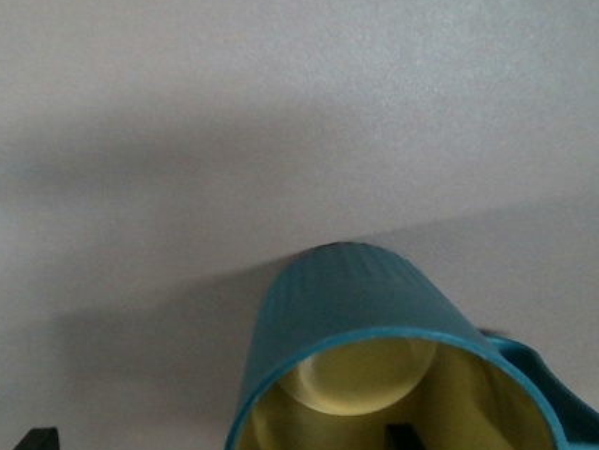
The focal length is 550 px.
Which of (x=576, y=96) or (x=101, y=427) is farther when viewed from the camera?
(x=101, y=427)

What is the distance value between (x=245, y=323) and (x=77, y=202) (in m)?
0.082

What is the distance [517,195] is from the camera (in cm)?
21.3

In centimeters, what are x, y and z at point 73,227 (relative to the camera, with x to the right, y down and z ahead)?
(-8.9, 0.1, 21.1)

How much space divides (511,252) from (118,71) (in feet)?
0.537

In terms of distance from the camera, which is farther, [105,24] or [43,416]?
[43,416]

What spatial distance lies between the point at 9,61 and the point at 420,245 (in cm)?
17.0

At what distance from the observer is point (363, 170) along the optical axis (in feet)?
0.688

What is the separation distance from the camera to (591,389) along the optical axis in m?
0.228

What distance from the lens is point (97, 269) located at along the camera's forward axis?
215 millimetres

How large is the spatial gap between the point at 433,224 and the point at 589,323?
75 mm

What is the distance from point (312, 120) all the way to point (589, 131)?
102 millimetres

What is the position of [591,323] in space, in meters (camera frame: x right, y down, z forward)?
(0.114, 0.039, 0.223)

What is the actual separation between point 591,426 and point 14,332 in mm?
217

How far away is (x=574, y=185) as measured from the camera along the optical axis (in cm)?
21.2

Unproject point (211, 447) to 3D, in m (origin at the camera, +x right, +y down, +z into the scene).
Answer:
(-0.038, 0.095, 0.231)

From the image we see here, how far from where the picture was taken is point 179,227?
21.2 centimetres

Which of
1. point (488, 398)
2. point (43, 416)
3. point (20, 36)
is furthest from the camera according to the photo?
point (43, 416)

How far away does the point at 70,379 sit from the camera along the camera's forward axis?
22.4 centimetres

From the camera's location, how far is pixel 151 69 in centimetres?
20.1

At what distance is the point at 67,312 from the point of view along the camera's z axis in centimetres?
21.8

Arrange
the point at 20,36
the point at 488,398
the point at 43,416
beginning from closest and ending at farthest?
1. the point at 488,398
2. the point at 20,36
3. the point at 43,416
